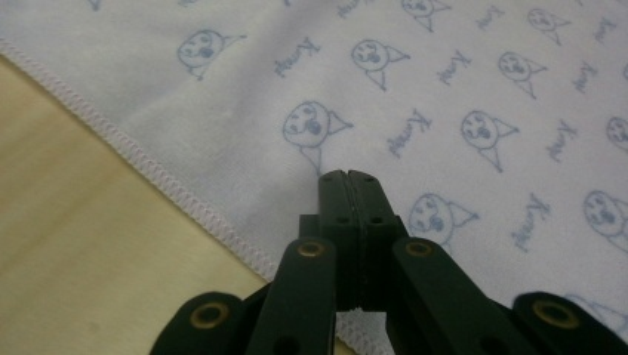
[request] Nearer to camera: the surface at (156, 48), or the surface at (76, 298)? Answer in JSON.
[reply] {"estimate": "surface at (76, 298)"}
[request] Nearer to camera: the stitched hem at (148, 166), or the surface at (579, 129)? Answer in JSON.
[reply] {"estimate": "stitched hem at (148, 166)"}
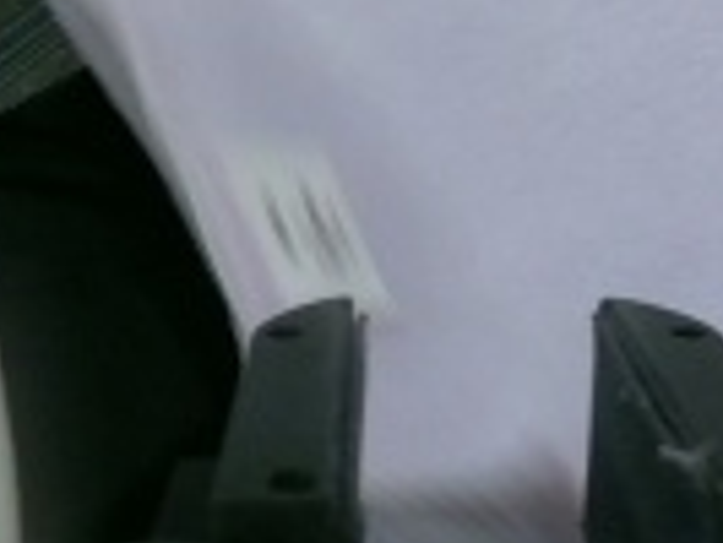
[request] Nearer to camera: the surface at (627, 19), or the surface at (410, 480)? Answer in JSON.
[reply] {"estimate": "surface at (410, 480)"}
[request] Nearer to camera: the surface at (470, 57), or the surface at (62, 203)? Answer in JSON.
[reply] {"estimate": "surface at (470, 57)"}
